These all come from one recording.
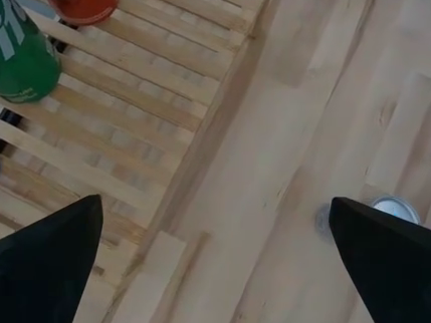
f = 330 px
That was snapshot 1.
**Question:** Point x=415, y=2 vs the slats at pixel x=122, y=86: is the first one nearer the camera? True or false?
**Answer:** false

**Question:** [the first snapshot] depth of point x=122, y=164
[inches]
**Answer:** ~11.0 inches

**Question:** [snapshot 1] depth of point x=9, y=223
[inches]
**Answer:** ~10.4 inches

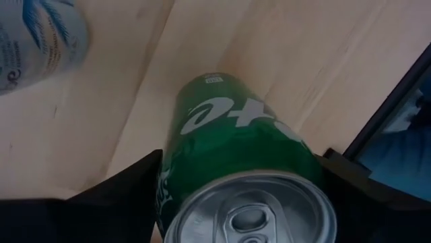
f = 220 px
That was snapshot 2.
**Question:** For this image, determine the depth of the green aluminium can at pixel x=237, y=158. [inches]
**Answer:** ~2.4 inches

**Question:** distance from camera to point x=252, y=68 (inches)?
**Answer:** ~6.8 inches

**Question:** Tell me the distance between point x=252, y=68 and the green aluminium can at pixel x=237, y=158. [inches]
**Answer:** ~5.0 inches

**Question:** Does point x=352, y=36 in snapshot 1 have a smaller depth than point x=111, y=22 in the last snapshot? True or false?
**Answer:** false

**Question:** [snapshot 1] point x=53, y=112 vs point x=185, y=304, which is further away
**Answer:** point x=185, y=304

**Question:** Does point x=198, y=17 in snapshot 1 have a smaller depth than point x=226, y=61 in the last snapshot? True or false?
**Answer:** false

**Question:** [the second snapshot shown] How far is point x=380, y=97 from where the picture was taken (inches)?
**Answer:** ~7.8 inches

